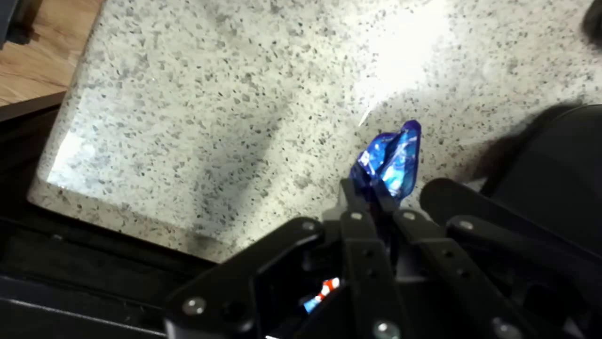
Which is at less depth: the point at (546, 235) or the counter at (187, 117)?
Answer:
the point at (546, 235)
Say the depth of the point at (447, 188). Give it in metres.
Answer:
around 0.240 metres
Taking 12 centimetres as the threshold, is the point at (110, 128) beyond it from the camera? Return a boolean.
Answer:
true
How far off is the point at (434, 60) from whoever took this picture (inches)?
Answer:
around 10.3 inches
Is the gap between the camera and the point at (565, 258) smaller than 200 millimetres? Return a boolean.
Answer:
true
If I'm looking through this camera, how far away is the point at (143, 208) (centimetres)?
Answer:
around 24.6 centimetres
